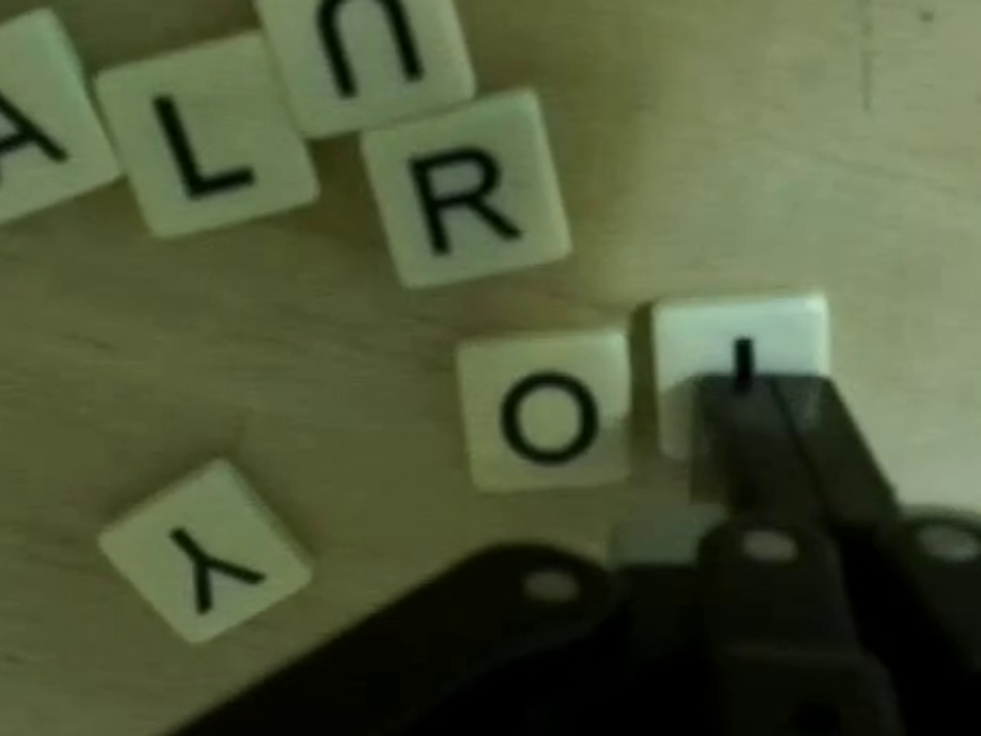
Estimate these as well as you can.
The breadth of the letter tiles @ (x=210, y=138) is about 18 millimetres.
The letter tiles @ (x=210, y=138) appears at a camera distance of 159 millimetres.
